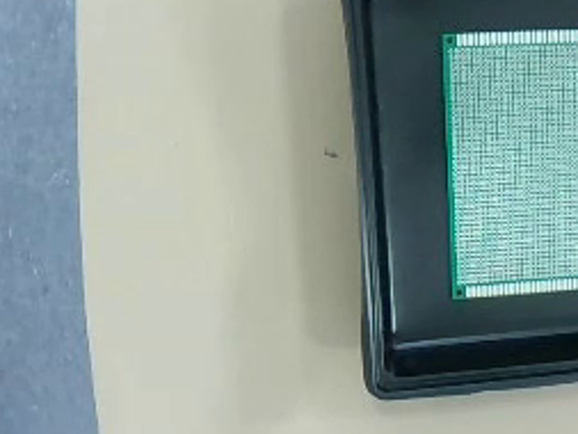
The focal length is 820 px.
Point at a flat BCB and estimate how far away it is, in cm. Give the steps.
Pixel: (533, 167)
Edge pixels: (530, 31), (541, 294)
Size in pixels = √((541 − 530)² + (294 − 31)²) = 263 px
Physical size ≈ 11.9 cm
Depth = focal length × physical size ÷ size in pixels = 820 × 11.9 ÷ 263 = 37.1 cm
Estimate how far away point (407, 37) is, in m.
0.342
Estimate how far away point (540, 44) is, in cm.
34.7
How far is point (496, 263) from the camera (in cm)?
37.0
